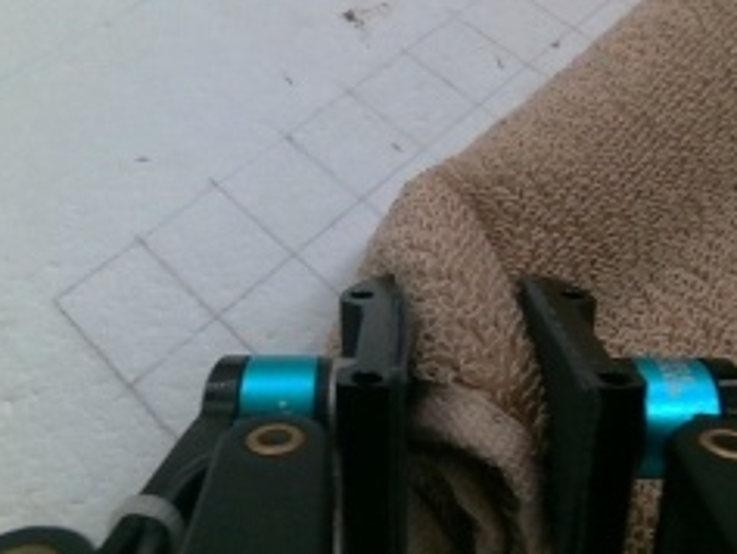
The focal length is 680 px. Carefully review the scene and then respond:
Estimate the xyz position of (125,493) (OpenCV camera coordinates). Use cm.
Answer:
(-4.0, 3.5, 11.1)

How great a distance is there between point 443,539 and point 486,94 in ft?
0.358

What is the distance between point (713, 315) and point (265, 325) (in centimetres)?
8.1

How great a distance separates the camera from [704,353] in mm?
110

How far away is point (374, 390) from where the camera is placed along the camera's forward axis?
74mm

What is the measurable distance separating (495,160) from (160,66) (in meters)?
0.083

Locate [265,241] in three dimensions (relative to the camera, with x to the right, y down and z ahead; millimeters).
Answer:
(-20, -7, 137)

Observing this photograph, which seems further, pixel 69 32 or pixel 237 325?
pixel 69 32

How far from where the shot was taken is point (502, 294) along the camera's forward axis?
10.6cm

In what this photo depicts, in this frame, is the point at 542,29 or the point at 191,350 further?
the point at 542,29

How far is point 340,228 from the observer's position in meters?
0.140

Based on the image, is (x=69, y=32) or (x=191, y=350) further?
(x=69, y=32)

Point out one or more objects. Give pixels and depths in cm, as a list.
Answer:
- faint grid [265,222]: 14.0 cm

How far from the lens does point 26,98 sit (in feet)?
0.506

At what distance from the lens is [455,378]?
0.095m

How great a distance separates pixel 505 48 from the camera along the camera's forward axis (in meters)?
0.171

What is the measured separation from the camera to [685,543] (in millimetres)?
66

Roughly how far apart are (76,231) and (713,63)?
14.9 centimetres
